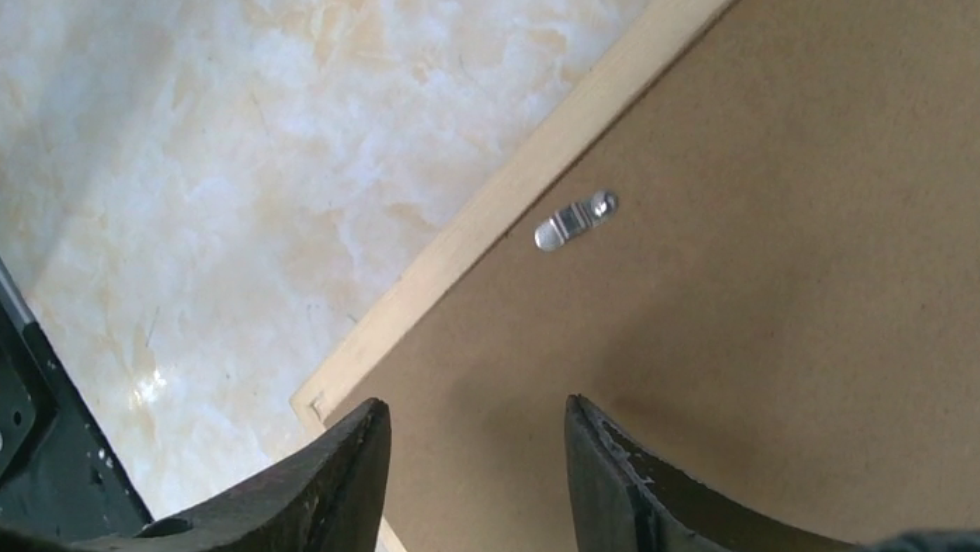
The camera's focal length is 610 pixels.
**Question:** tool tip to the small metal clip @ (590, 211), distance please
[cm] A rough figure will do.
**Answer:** about 6 cm

